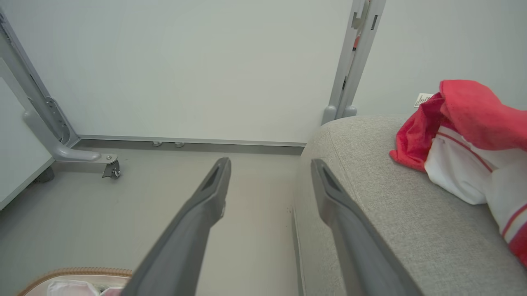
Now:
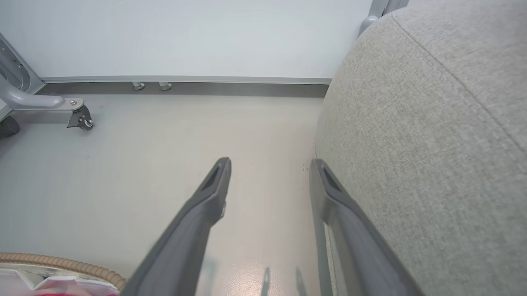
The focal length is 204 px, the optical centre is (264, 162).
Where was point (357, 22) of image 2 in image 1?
[321, 108]
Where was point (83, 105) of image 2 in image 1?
[116, 159]
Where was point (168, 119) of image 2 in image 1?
[181, 171]
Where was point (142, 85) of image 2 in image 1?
[160, 143]
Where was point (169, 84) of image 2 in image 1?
[182, 143]
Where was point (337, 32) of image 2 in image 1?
[307, 115]
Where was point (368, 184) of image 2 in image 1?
[310, 217]
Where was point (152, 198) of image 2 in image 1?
hidden
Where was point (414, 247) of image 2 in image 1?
[322, 243]
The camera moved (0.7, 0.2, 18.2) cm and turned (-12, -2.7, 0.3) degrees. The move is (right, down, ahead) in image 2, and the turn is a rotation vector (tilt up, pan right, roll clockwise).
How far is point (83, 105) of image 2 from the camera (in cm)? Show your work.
Same point in image 1: (116, 159)
Lens distortion: too large to triangulate
Depth ≈ 57.8 cm
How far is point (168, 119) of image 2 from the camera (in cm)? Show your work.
Same point in image 1: (181, 171)
Lens distortion: small
With the camera's turn undone = (181, 171) rotated by (12, 2.7, -0.3) degrees = (191, 129)
Parallax in x = 191 - 168 = 23 px
Pixels from centre = 191 - 264 = -73 px
Depth = (focal length × move right - pixels from centre × move ahead) / parallax = (204 × 0.7 - (-73) × 18.2) / 23 = (142.8 - (-1328.6)) / 23 = 1471.4 / 23 = 64.0 cm
